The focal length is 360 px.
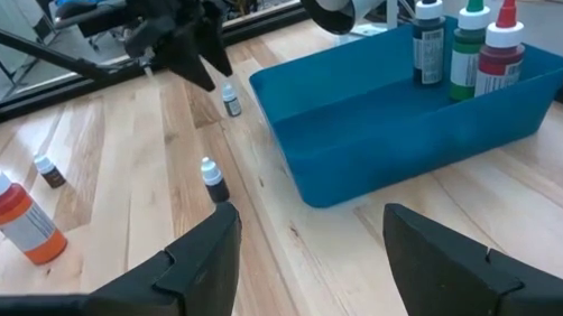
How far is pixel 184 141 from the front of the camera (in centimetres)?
47.0

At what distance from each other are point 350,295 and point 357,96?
276mm

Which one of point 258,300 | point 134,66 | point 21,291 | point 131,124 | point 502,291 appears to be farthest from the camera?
point 134,66

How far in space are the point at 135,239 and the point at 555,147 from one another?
395 mm

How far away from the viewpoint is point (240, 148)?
1.409 ft

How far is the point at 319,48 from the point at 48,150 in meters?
0.458

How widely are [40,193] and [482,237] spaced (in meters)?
0.483

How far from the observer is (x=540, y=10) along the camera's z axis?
8.615 ft

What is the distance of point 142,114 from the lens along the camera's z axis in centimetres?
56.4

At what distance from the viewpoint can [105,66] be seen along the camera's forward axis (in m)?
0.710

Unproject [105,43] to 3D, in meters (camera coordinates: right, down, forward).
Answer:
(-1.615, -1.058, 3.297)

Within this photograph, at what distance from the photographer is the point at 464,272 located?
2.66 inches

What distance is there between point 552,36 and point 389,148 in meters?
2.696

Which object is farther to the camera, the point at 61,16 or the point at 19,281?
the point at 61,16

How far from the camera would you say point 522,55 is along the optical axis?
0.318 metres

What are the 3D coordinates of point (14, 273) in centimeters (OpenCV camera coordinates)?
(-25.6, 11.1, 34.3)

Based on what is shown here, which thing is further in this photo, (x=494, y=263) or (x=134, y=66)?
(x=134, y=66)

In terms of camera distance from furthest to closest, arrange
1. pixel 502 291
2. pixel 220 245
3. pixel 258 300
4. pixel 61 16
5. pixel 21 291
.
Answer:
pixel 61 16 > pixel 21 291 > pixel 258 300 > pixel 220 245 > pixel 502 291

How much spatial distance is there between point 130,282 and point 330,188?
25.5 cm

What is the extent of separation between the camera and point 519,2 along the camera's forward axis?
2.813 m

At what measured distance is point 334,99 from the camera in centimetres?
46.0

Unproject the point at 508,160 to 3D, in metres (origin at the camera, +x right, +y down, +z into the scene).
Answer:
(0.202, 0.002, 0.322)

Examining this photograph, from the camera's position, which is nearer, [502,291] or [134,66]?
[502,291]
